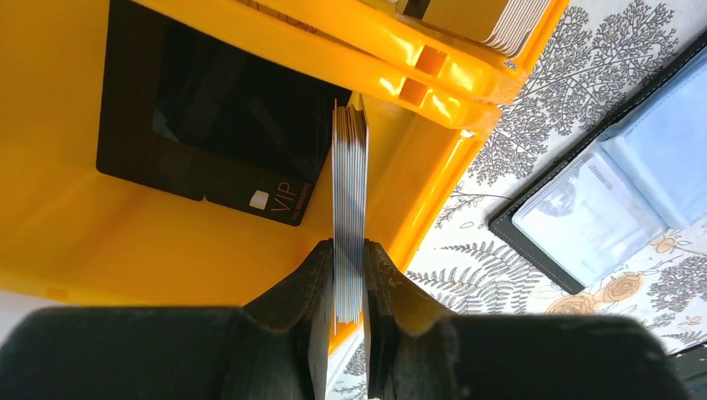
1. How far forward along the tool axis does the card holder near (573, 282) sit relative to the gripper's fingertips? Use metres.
Estimated 0.038 metres.
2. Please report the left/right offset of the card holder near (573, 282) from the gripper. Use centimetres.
From here, 15.7 centimetres right.
